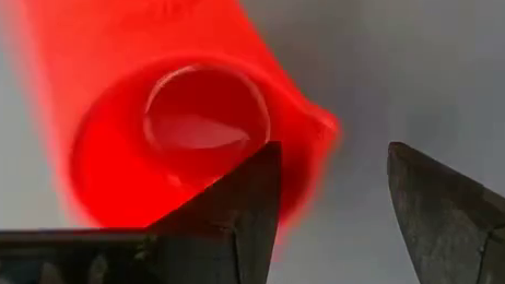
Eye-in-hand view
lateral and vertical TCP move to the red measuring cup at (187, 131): 49mm to the left, 4mm up
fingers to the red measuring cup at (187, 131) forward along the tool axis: 9mm
